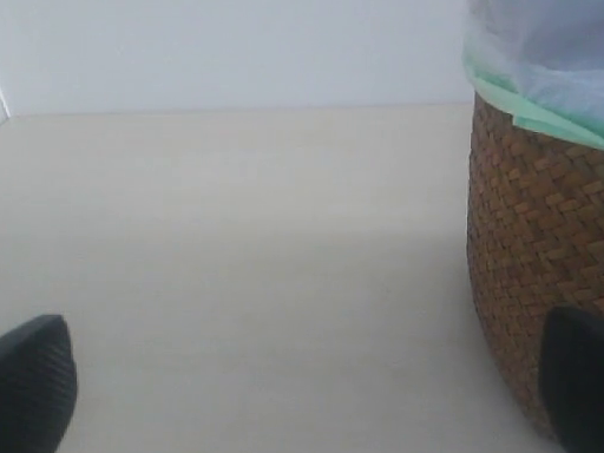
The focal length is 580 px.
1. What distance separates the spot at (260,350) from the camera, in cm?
37.0 cm
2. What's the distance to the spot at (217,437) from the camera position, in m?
0.319 m
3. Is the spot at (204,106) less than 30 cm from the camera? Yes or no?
No
